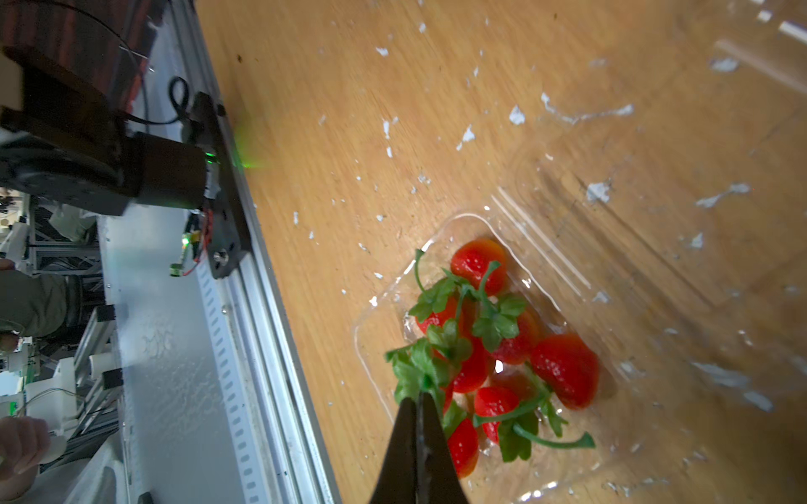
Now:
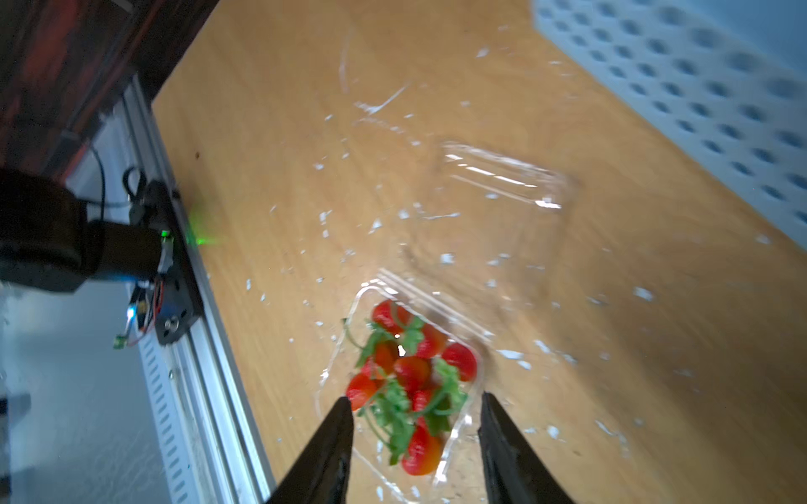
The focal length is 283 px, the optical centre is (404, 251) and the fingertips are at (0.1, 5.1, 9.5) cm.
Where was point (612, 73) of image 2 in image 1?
out of view
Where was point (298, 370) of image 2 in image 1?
[350, 329]
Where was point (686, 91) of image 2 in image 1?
out of view
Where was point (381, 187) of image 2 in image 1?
[479, 73]
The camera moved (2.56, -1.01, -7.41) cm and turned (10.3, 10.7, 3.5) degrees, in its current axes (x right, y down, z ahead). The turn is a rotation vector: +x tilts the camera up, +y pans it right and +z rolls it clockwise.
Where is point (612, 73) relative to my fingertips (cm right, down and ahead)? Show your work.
In image 1: out of view, so can't triangulate
Depth by eye ≈ 15.7 cm
Right of the camera ≈ 11.6 cm
Down from the camera ≈ -9.2 cm
Offset = (right, down, depth) - fingertips = (11.6, -9.2, 15.7) - (0.1, 5.1, 9.5) = (11.5, -14.3, 6.2) cm
Would closing now pinch that exact spot? no
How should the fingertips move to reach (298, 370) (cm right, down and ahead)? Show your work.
In image 1: (350, 329)
Lens distortion: small, but non-square pixels can throw off triangulation
Depth by eye ≈ 25.4 cm
Right of the camera ≈ -9.6 cm
Down from the camera ≈ 10.0 cm
Offset = (right, down, depth) - fingertips = (-9.6, 10.0, 25.4) - (0.1, 5.1, 9.5) = (-9.7, 4.9, 15.9) cm
Would closing now pinch that exact spot? no
